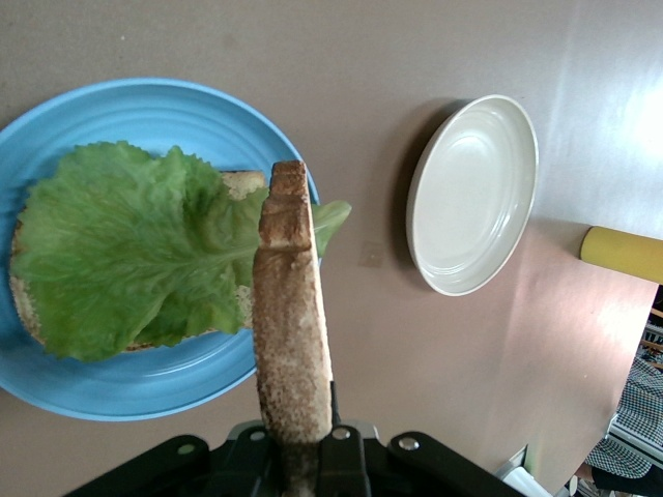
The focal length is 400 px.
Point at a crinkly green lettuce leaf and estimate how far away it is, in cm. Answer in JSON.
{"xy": [125, 243], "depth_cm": 20.5}
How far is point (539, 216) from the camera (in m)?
0.548
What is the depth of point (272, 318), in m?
0.109
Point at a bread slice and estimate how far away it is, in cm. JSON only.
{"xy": [241, 186], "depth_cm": 25.2}
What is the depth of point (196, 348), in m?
0.276
